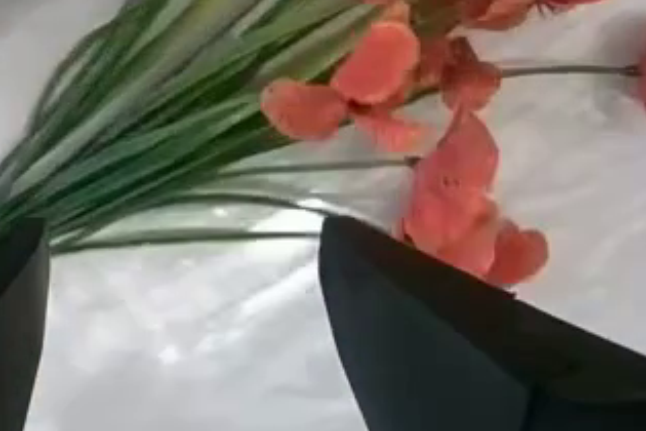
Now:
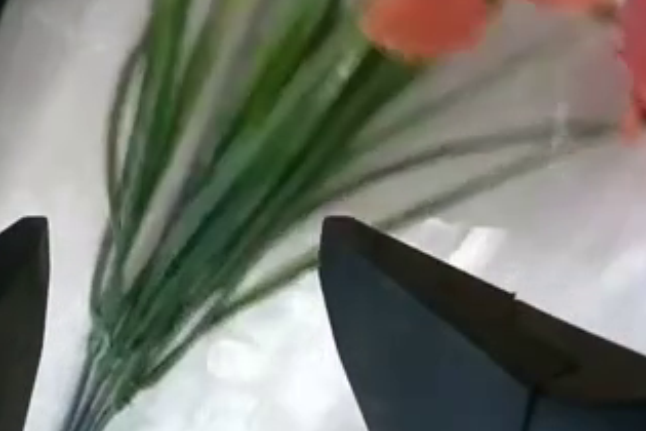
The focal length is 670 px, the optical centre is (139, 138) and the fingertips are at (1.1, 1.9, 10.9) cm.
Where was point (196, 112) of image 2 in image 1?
[121, 96]
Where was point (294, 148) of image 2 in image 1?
[180, 154]
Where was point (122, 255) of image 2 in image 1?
[19, 170]
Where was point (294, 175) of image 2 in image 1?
[169, 173]
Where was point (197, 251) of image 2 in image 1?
[78, 193]
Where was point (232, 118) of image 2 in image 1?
[144, 113]
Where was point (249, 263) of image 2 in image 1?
[111, 219]
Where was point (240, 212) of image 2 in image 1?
[119, 181]
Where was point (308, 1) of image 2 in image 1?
[236, 57]
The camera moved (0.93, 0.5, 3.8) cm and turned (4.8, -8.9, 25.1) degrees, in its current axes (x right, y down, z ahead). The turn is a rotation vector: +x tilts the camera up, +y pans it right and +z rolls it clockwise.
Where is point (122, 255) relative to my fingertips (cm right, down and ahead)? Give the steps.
Same point in image 1: (19, 170)
Lens distortion: small
Without the rotation = (19, 170) rotated by (-4.8, 8.9, -25.1) degrees = (157, 250)
Disparity in x = 157 - 122 = 35 px
Pixels from centre = 157 - 139 = 18 px
Depth = (focal length · move right - pixels from centre · move ahead) / disparity = (670 · 0.93 - 18 · 3.8) / 35 = (623.1 - 68.4) / 35 = 554.7 / 35 = 15.8 cm
Right of the camera = (x - centre x) · depth / focal length = (122 - 139) · 15.8 / 670 = -0.4 cm
Down from the camera = (y - centre y) · depth / focal length = (255 - 138) · 15.8 / 670 = 2.8 cm
Offset = (right, down, depth) - fingertips = (-0.4, 2.8, 15.8) - (1.1, 1.9, 10.9) = (-1.5, 0.9, 4.9) cm
Between the fingers? no
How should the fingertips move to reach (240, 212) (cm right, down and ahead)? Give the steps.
Same point in image 1: (119, 181)
Lens distortion: small, but the parallax is too slight for a reliable depth
Estimated depth ≈ 15.1 cm
Right of the camera = (x - centre x) · depth / focal length = (240 - 139) · 15.1 / 670 = 2.3 cm
Down from the camera = (y - centre y) · depth / focal length = (212 - 138) · 15.1 / 670 = 1.7 cm
Offset = (right, down, depth) - fingertips = (2.3, 1.7, 15.1) - (1.1, 1.9, 10.9) = (1.2, -0.2, 4.2) cm
Between the fingers? no
